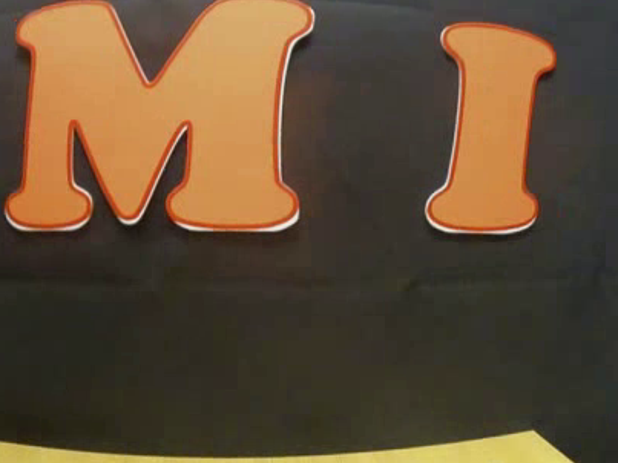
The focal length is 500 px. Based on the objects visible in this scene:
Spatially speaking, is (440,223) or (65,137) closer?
(65,137)

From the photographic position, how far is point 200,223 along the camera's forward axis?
541 millimetres

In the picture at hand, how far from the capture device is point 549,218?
0.60m

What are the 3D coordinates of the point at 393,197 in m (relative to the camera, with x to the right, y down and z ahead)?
(0.097, -0.046, 0.564)

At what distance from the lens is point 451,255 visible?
0.59 metres

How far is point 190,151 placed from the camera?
0.53 meters

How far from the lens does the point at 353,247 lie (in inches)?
22.42

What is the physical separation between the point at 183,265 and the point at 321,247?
0.16 meters

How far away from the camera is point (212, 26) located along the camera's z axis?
0.51 metres

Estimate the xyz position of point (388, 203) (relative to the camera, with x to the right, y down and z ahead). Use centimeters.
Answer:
(9.2, -3.8, 56.5)

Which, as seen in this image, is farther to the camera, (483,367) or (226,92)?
(483,367)

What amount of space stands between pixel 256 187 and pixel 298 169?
0.05 m

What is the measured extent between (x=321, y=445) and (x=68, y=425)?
366mm

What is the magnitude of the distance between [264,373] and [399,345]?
7.00 inches

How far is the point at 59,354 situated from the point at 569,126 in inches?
29.66

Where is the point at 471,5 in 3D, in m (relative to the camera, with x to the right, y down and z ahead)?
(0.192, -0.331, 0.538)

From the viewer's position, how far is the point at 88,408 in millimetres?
581

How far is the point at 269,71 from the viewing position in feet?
1.71

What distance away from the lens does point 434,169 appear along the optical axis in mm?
564

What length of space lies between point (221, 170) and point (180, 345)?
0.24m
